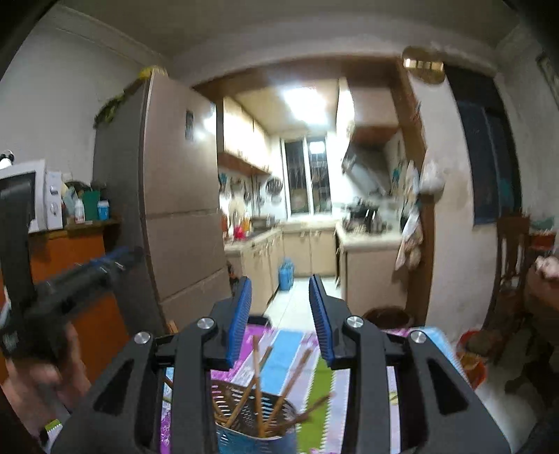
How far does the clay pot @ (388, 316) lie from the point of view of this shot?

4.6 feet

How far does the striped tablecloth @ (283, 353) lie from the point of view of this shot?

1.6 feet

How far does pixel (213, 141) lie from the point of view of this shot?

3.9 feet

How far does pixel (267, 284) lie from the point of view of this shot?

7.4 feet

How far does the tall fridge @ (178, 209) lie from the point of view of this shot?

3.0 feet

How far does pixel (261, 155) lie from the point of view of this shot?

9.5 feet

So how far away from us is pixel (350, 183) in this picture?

10.6 feet

